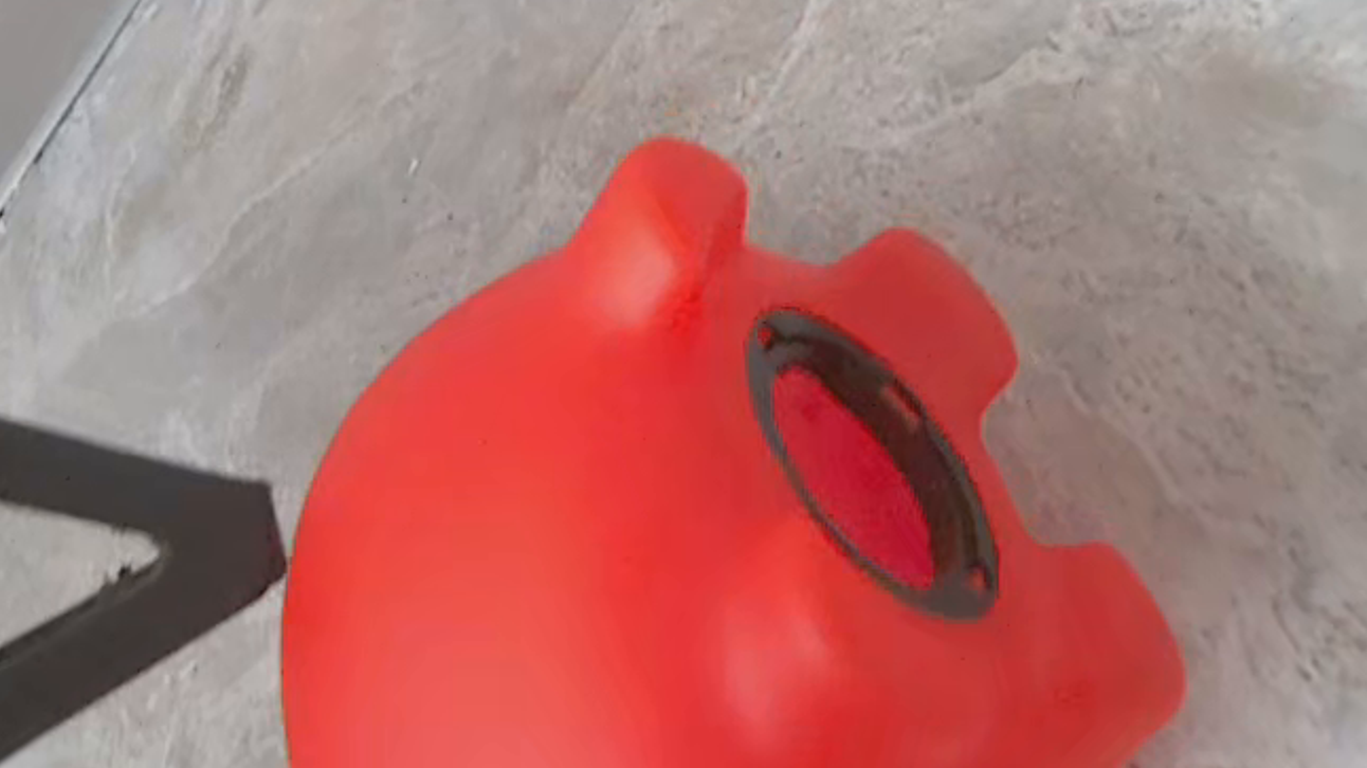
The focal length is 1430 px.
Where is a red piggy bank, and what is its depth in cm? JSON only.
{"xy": [714, 709], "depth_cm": 14.2}
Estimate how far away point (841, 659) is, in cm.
14.2
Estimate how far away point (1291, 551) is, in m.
0.213
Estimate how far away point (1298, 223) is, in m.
0.229
